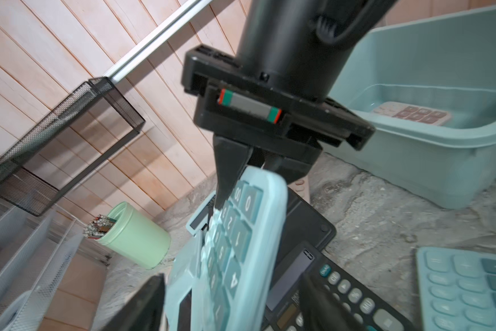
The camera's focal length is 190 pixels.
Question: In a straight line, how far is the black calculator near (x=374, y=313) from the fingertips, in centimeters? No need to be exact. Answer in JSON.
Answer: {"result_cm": 21}

